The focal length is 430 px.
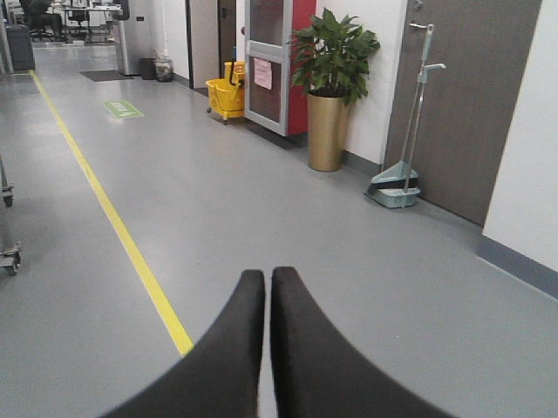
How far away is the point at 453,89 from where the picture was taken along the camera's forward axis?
2.313m

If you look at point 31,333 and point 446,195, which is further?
point 446,195

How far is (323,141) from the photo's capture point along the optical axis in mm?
2954

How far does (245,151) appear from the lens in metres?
3.350

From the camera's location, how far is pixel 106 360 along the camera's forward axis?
4.668ft

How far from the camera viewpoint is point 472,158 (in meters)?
2.299

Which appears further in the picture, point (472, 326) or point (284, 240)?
point (284, 240)

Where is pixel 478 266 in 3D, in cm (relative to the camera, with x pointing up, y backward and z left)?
(-35.5, -201.2, -96.9)

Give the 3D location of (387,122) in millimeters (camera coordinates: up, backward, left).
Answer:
(427, -2739, -751)

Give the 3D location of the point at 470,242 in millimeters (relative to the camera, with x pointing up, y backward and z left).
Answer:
(-270, -2211, -1026)

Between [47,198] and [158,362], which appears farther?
[47,198]

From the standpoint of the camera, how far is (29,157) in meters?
3.067

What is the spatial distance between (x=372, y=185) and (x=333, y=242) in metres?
0.596

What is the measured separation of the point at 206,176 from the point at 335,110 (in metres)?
0.961

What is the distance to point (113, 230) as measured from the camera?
219.1 cm

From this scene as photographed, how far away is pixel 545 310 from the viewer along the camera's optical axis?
68.42 inches

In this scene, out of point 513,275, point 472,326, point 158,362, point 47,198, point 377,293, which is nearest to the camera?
point 158,362

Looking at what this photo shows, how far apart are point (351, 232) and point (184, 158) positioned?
4.792 ft

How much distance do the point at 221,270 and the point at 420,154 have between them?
4.659 feet

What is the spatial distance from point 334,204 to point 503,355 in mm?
1234

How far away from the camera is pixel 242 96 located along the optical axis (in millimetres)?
3920

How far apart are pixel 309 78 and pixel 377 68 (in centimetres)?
43.2

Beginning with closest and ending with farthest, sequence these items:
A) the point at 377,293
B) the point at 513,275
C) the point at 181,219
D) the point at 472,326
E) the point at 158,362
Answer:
1. the point at 158,362
2. the point at 472,326
3. the point at 377,293
4. the point at 513,275
5. the point at 181,219
